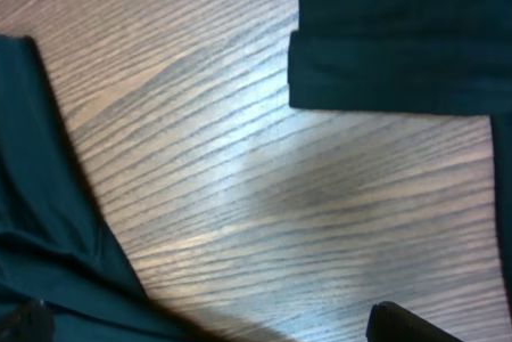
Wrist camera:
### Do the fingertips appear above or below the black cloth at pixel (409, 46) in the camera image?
below

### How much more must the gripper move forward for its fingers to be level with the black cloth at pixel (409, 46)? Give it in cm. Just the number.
14.9

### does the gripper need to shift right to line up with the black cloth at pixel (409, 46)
yes

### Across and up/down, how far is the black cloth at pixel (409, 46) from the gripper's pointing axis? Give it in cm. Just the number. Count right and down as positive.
11.1, -5.7

